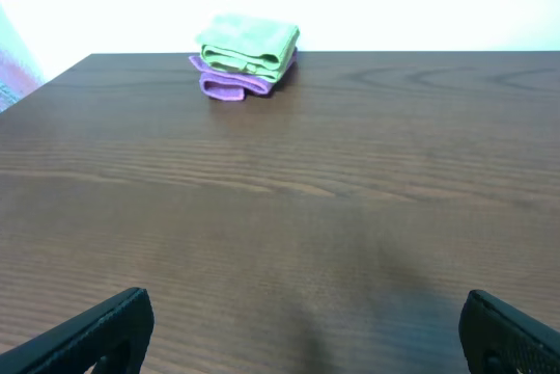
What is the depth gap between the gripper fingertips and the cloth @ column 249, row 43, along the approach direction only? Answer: about 42.4cm
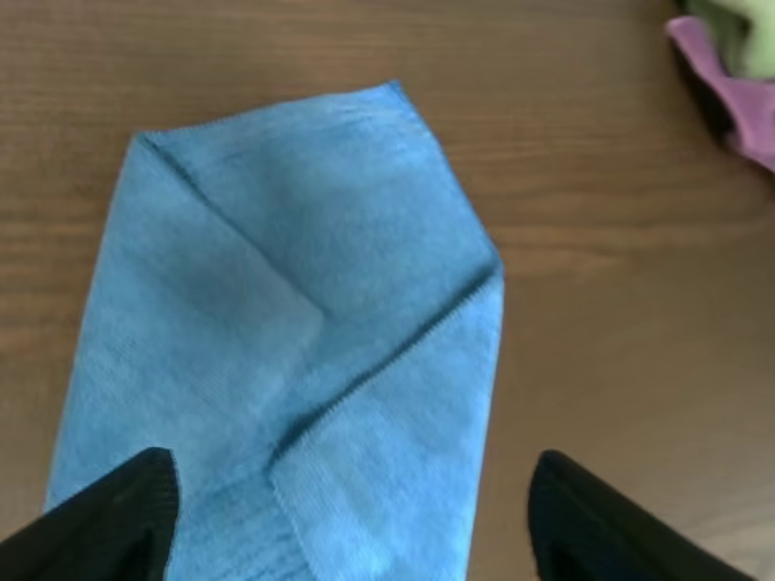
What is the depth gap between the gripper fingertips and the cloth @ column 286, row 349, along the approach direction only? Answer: about 14.1cm
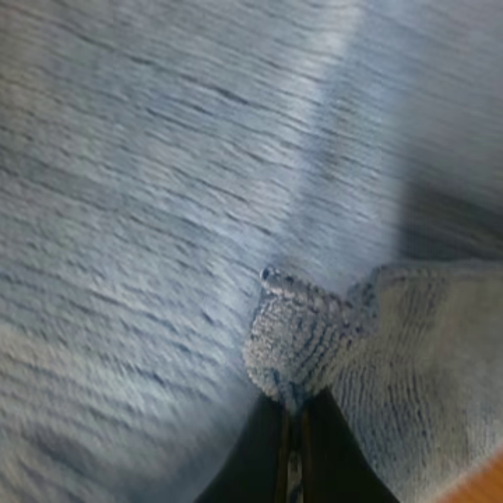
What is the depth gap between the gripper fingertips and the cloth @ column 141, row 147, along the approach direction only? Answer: about 8.4cm
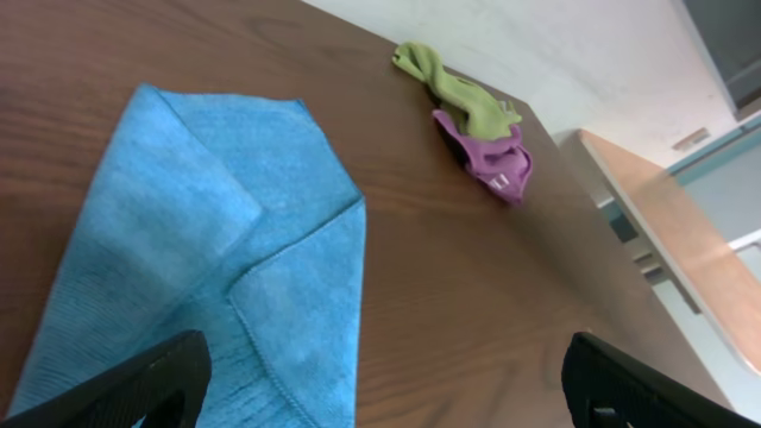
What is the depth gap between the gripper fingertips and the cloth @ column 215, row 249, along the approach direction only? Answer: about 15.1cm
